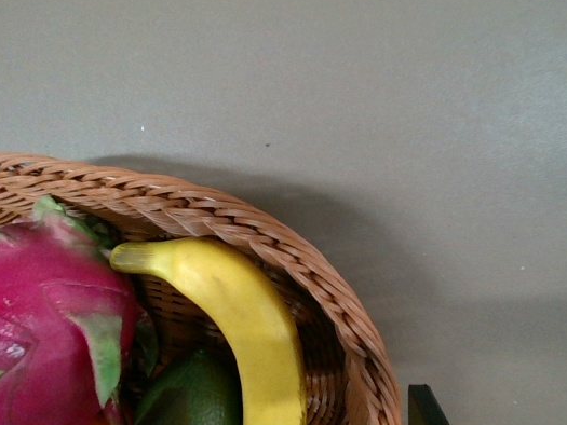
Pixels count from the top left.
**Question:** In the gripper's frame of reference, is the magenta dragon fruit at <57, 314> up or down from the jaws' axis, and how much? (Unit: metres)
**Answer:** Up by 0.025 m

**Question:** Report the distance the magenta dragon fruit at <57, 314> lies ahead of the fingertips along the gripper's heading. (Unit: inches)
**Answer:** Around 1.1 in

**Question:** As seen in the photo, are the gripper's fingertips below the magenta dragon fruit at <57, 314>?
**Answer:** Yes

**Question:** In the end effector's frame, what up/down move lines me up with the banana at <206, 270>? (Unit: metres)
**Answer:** Up by 0.041 m

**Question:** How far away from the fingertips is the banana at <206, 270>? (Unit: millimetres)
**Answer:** Around 85 mm

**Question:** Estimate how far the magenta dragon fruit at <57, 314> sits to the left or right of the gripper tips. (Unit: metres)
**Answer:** Left by 0.111 m

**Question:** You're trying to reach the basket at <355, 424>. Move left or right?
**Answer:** Right

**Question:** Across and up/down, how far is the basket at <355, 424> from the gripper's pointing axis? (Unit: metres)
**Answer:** Right by 0.028 m / down by 0.044 m

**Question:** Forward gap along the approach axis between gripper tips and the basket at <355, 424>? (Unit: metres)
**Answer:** Around 0.056 m

